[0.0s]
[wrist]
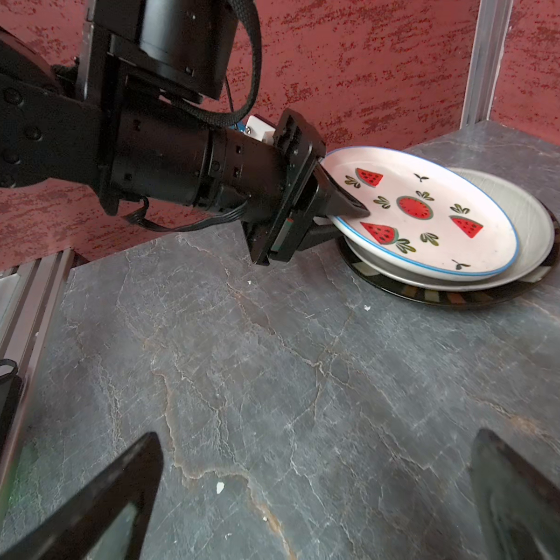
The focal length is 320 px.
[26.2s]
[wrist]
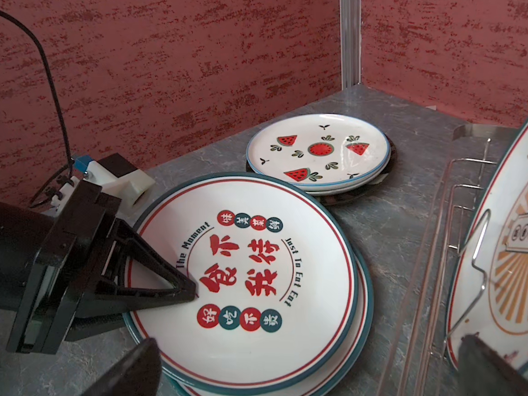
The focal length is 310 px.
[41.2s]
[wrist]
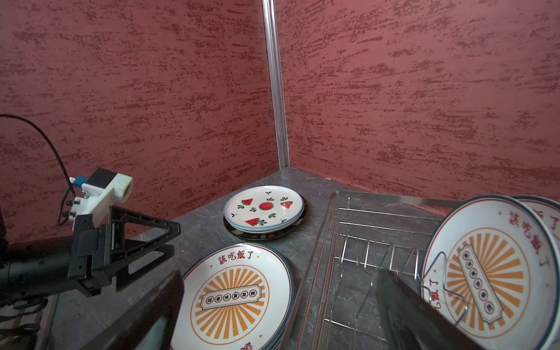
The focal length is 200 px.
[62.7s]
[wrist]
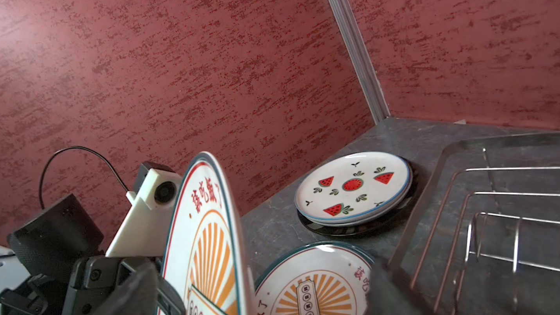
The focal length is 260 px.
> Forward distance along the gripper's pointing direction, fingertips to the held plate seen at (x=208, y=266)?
3.8 centimeters
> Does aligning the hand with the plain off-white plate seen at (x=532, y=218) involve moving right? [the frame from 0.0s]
Yes
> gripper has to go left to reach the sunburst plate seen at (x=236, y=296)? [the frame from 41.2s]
Yes
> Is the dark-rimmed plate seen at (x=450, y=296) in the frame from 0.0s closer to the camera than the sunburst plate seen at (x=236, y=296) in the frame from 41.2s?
Yes
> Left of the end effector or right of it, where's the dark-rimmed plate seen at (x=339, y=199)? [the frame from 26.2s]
Right
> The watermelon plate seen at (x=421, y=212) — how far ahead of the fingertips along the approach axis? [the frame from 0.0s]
24.9 centimeters
